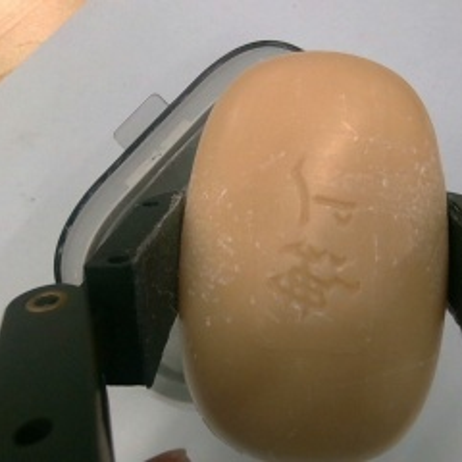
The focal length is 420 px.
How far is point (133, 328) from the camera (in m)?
0.075
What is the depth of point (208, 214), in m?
0.087
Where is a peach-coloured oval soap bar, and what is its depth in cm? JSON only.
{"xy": [314, 235], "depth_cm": 7.9}
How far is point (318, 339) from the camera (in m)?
0.078
